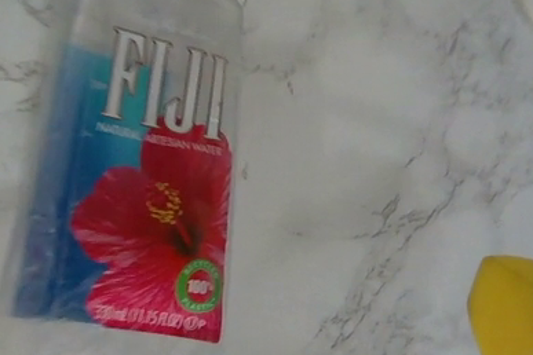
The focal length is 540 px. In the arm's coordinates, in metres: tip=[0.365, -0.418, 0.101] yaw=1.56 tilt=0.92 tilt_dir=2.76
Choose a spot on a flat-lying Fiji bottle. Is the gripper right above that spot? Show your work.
Flat-lying Fiji bottle: at (134, 186)
Where the gripper would land: (138, 284)
Offset right in the picture ≈ -0.002 m
Offset up in the picture ≈ 0.023 m
Picture right, in the arm's axes = (cos(yaw), sin(yaw)) = (cos(1.56), sin(1.56)) = (0.011, 1.000)
Picture up, in the arm's axes = (-sin(yaw), cos(yaw)) = (-1.000, 0.011)
Move = offset right × picture right + offset up × picture up = -0.002 × (0.011, 1.000) + 0.023 × (-1.000, 0.011) = (-0.023, -0.002) m
New position = tip + move = (0.365, -0.418) + (-0.023, -0.002) = (0.342, -0.420) m
Distance to move = √((-0.023)² + (-0.002)²) = 0.023 m
Lined up (within 0.02 m)? 0.023 ≥ 0.02, so no
